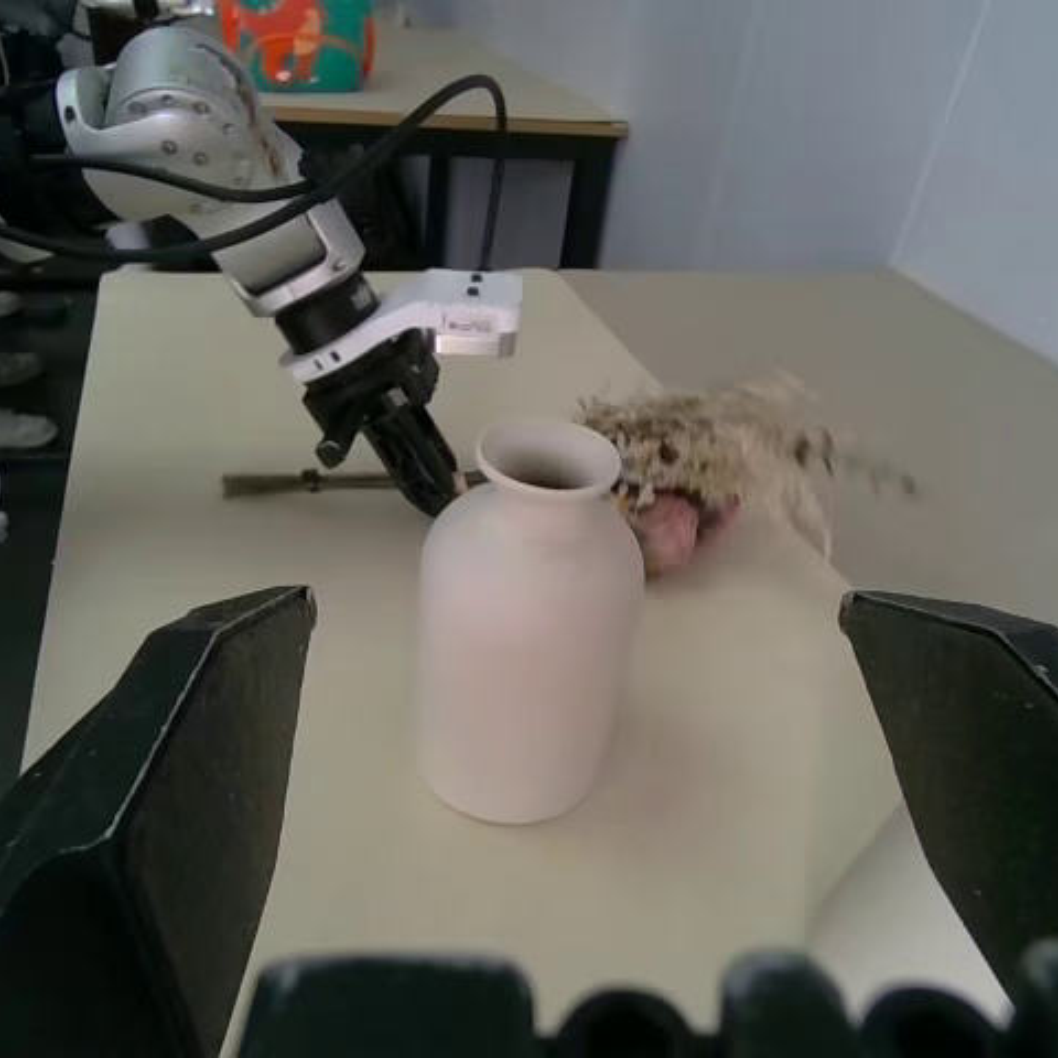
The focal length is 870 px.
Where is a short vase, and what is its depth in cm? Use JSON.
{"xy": [516, 627], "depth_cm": 27.5}
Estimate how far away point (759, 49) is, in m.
1.021
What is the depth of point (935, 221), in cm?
83.8
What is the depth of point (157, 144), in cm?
33.6
